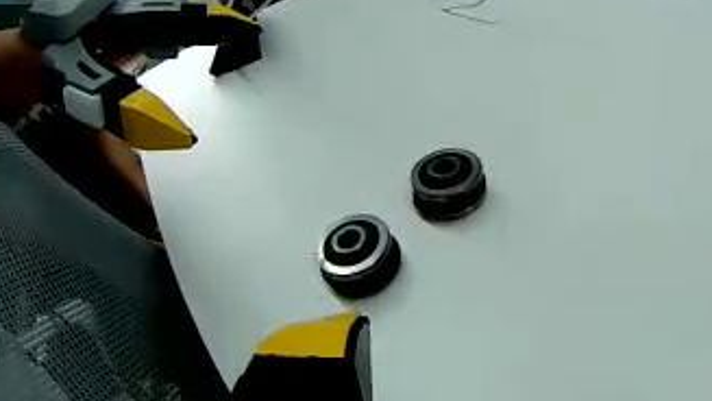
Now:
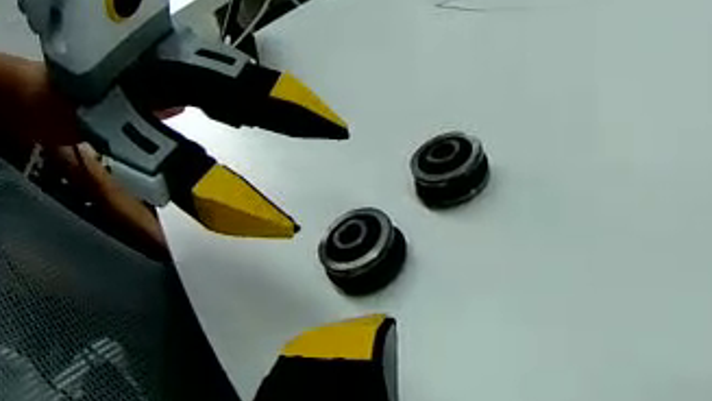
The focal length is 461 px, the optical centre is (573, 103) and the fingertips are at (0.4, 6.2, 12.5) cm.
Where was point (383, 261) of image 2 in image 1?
[379, 268]
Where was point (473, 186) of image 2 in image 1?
[471, 203]
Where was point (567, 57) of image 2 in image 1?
[570, 83]
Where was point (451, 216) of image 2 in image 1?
[448, 230]
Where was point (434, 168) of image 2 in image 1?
[434, 183]
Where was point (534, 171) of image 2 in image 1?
[533, 190]
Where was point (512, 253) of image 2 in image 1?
[506, 273]
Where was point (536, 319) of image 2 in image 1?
[526, 338]
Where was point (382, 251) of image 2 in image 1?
[379, 259]
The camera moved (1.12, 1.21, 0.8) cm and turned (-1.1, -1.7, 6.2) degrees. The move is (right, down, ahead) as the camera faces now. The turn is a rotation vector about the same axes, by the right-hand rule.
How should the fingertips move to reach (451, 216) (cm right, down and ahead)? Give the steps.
Match in image 1: (448, 230)
Lens distortion: small
Corrected for the turn = (448, 230) rotated by (1.1, 1.7, -6.2) degrees = (477, 232)
Disparity in x = 477 - 451 = 26 px
Pixels from centre = 477 - 573 = -96 px
Depth = (focal length · move right - pixels from centre · move ahead) / disparity = (461 · 1.12 - (-96) · 0.8) / 26 = (516.32 - (-76.8)) / 26 = 593.12 / 26 = 22.8 cm
Right of the camera ≈ -6.3 cm
Down from the camera ≈ 5.9 cm
From the fingertips = (right, down, depth) - fingertips = (-6.3, 5.9, 22.8) - (0.4, 6.2, 12.5) = (-6.7, -0.3, 10.3) cm
If I closed now, would that point be between the fingertips? no
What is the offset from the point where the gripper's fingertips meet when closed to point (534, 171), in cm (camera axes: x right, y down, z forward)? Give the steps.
Match in image 1: (533, 190)
Lens distortion: small
Corrected for the turn = (533, 190) rotated by (1.1, 1.7, -6.2) degrees = (556, 184)
Disparity in x = 556 - 534 = 22 px
Pixels from centre = 556 - 573 = -17 px
Depth = (focal length · move right - pixels from centre · move ahead) / disparity = (461 · 1.12 - (-17) · 0.8) / 22 = (516.32 - (-13.6)) / 22 = 529.92 / 22 = 24.1 cm
Right of the camera = (x - centre x) · depth / focal length = (534 - 573) · 24.1 / 461 = -2.0 cm
Down from the camera = (y - centre y) · depth / focal length = (171 - 103) · 24.1 / 461 = 3.6 cm
From the fingertips = (right, down, depth) - fingertips = (-2.0, 3.6, 24.1) - (0.4, 6.2, 12.5) = (-2.4, -2.6, 11.6) cm
If I closed now, would that point be between the fingertips? no
